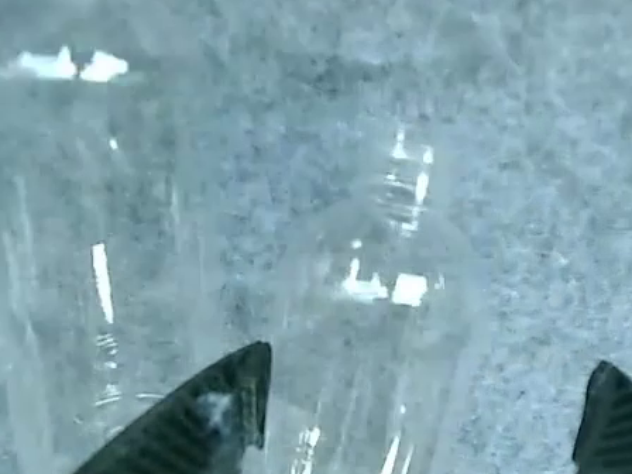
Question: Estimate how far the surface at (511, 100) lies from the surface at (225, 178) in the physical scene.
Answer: That's roughly 6.2 cm.

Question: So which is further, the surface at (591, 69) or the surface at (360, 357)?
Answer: It's the surface at (360, 357).

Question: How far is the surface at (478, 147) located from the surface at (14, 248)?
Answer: Somewhere around 10.5 cm.

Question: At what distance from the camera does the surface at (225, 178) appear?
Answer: Roughly 13.8 cm.

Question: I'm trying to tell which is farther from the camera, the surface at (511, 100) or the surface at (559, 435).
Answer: the surface at (559, 435)

